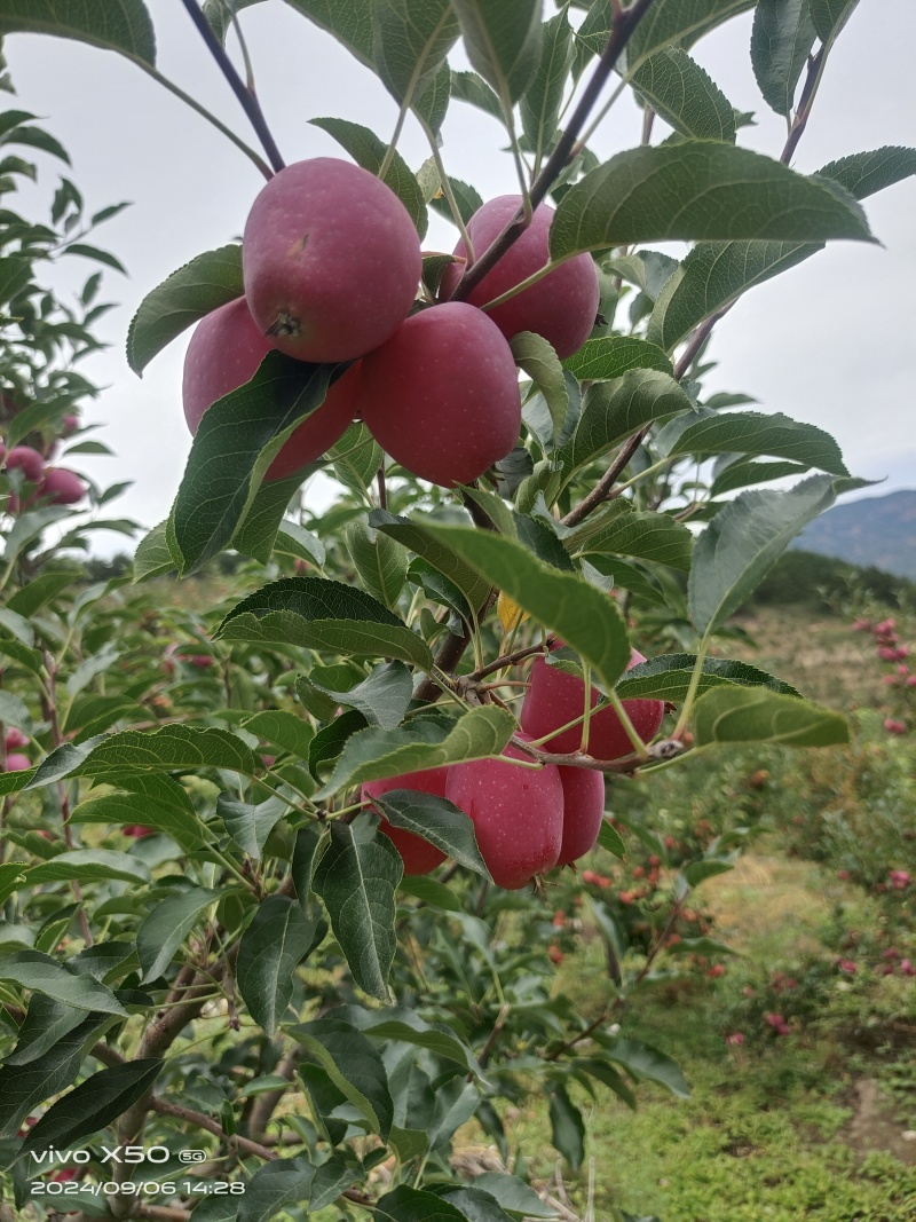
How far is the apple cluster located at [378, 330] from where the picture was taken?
28.3 cm
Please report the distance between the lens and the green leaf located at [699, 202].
27.1 cm
